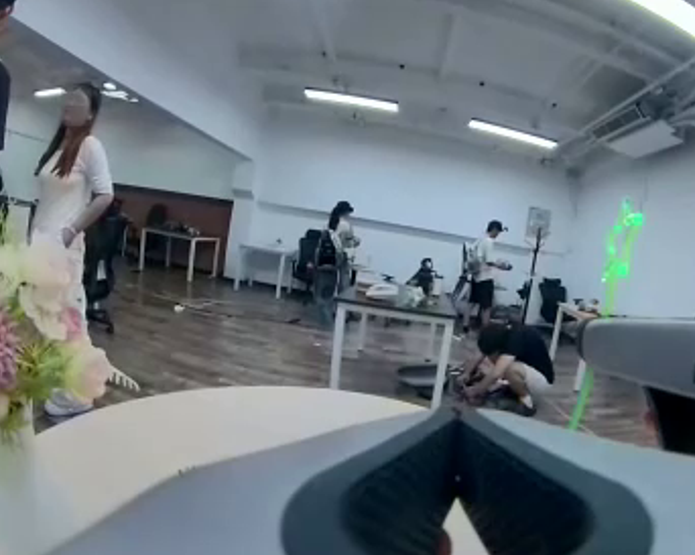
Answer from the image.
est. distance point (273, 383) to point (387, 108) (centimetres) ... 323
est. distance point (334, 194) to point (289, 159) (centimetres) ... 97
est. distance point (407, 120) to point (452, 354) (centimetres) ... 358
point (387, 108) range from camera (centimetres) ... 350
